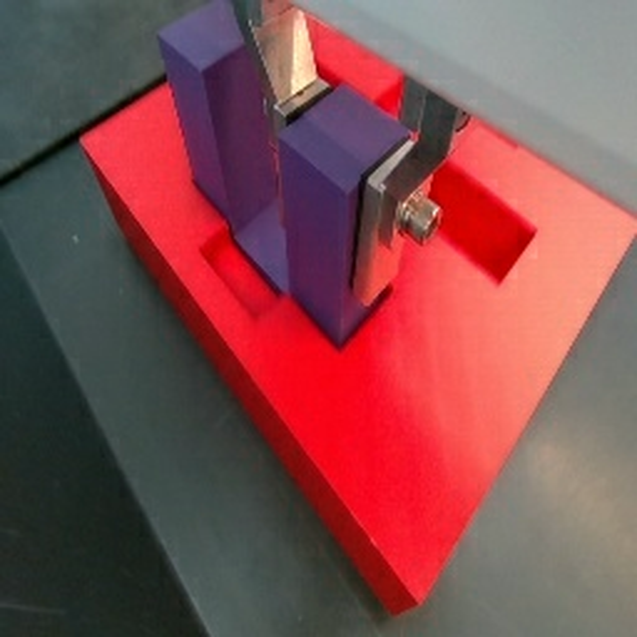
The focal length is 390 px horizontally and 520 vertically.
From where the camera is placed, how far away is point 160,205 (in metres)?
0.188

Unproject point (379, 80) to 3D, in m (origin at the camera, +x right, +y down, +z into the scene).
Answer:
(0.041, -0.107, 0.230)

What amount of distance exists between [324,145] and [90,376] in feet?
0.539

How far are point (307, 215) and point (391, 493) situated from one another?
7.6 cm

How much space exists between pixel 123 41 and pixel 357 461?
11.95 inches

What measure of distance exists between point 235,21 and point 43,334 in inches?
6.30

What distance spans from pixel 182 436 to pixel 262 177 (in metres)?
0.103

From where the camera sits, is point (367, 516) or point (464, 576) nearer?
point (367, 516)

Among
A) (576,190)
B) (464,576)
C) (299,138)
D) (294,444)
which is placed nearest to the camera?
(299,138)

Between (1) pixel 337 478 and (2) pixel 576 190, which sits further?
(2) pixel 576 190

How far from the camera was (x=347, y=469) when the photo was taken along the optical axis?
13.5 cm

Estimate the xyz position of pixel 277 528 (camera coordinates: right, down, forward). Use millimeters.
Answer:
(-15, 70, 175)

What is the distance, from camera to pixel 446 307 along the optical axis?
0.162 m

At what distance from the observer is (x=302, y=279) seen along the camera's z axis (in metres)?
0.152

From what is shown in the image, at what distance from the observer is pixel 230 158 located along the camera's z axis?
0.547 ft

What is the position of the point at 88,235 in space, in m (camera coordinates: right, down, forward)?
(-0.144, -0.042, 0.251)

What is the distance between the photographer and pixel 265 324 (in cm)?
15.9

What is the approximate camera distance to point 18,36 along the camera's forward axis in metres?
0.266

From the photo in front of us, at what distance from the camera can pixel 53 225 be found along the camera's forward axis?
0.255 m

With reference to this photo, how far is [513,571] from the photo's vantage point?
6.60 inches

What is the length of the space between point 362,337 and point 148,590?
4.36 inches

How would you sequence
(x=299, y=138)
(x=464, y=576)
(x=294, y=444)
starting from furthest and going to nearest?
(x=464, y=576), (x=294, y=444), (x=299, y=138)

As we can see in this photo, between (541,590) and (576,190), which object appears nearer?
(541,590)
